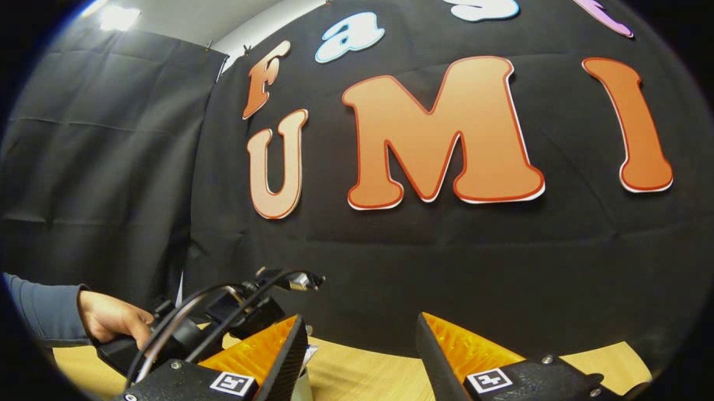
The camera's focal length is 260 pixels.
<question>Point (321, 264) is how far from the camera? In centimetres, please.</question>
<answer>I'd say 53.0 cm.</answer>
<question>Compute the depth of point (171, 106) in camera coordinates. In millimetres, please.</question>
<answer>Roughly 754 mm.</answer>
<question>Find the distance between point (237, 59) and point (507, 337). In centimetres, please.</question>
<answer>I get 151.7 cm.</answer>
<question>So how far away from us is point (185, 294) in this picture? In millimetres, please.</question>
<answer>Approximately 715 mm.</answer>
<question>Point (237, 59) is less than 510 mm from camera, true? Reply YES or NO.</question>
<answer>NO</answer>
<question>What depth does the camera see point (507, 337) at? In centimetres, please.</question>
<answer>30.0 cm, roughly.</answer>
